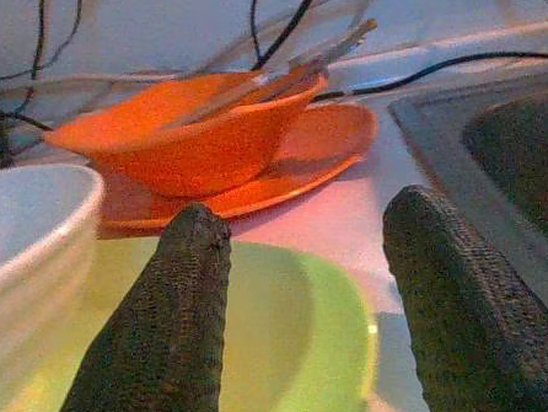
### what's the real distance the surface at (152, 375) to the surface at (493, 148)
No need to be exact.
Best guess: 368 mm.

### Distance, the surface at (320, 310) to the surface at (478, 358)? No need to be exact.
Around 105 mm, point to point.

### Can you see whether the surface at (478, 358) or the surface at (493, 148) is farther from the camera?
The surface at (493, 148) is the more distant one.

